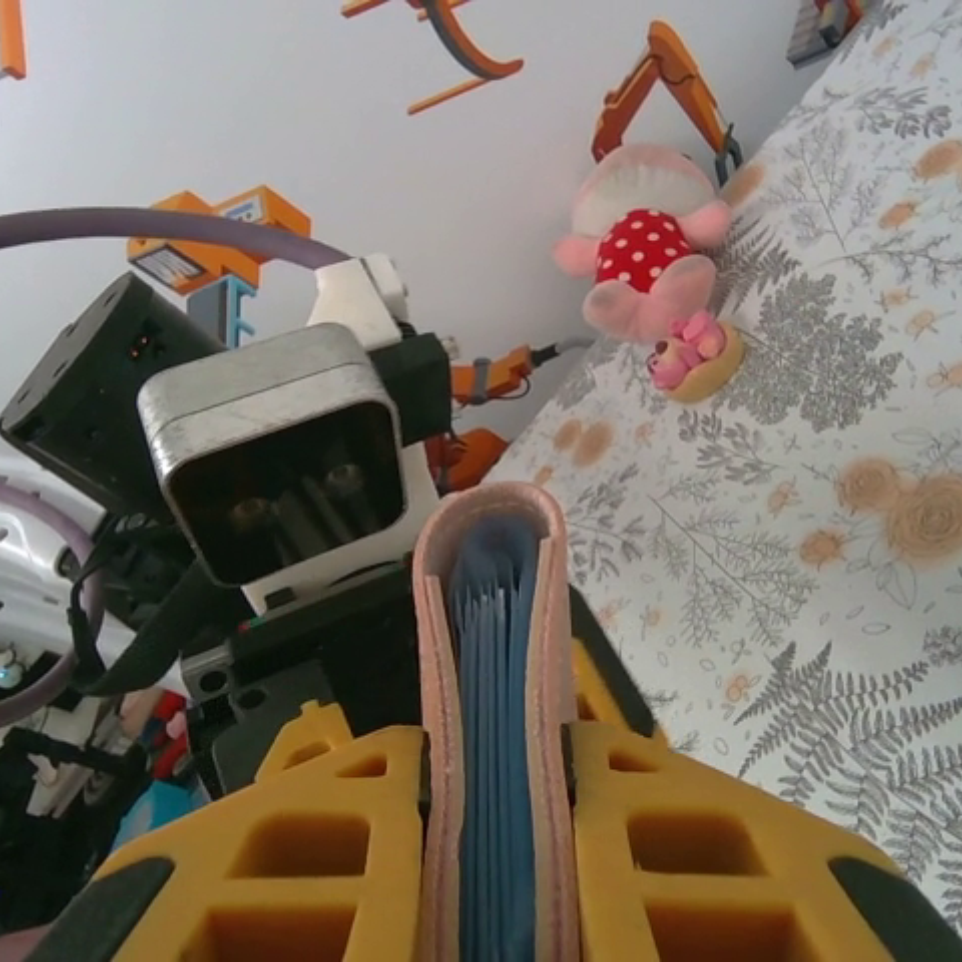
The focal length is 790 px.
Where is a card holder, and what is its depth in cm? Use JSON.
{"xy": [494, 616], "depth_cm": 9.5}
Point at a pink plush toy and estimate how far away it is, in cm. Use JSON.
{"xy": [648, 211], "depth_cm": 59.3}
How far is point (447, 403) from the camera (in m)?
0.155
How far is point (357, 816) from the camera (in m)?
0.070
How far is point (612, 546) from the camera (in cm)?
52.7
